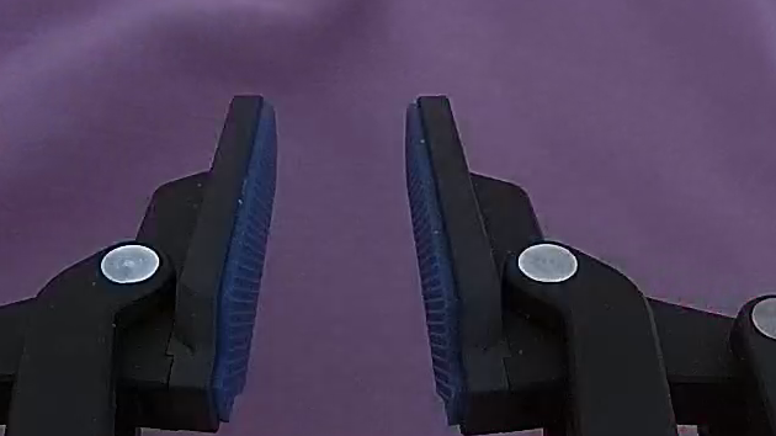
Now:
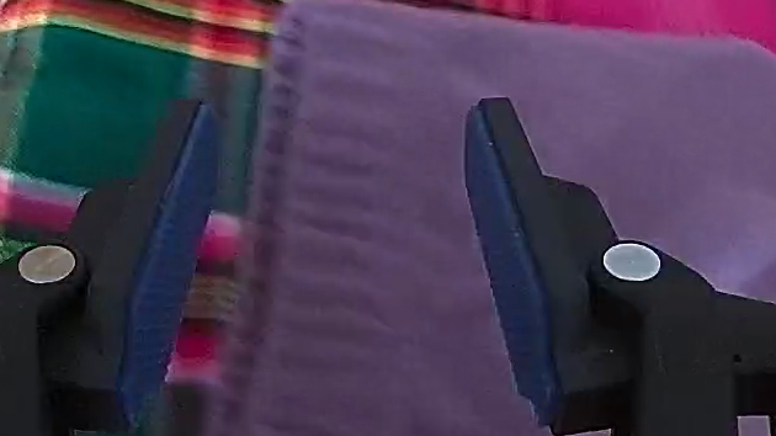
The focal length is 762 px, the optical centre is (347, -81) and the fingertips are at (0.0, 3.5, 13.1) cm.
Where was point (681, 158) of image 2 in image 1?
out of view
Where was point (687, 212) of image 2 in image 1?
[119, 15]
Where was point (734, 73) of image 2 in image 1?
out of view
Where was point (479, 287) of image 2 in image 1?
out of view
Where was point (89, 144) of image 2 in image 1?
out of view
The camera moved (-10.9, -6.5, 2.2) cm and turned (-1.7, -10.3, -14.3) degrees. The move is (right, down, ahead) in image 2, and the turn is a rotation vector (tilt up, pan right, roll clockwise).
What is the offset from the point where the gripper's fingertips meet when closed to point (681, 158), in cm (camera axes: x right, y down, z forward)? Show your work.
Same point in image 1: out of view, so can't triangulate
Estimated depth ≈ 17.3 cm
Right of the camera ≈ 8.5 cm
Down from the camera ≈ 6.1 cm
Offset = (right, down, depth) - fingertips = (8.5, 6.1, 17.3) - (0.0, 3.5, 13.1) = (8.5, 2.6, 4.2) cm
Would closing now pinch that exact spot? no
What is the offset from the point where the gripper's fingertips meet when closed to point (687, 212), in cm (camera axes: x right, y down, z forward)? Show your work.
Same point in image 1: (119, 15)
Lens distortion: too large to triangulate
Estimated depth ≈ 16.5 cm
Right of the camera ≈ 8.4 cm
Down from the camera ≈ 7.3 cm
Offset = (right, down, depth) - fingertips = (8.4, 7.3, 16.5) - (0.0, 3.5, 13.1) = (8.4, 3.8, 3.4) cm
Would closing now pinch that exact spot? no
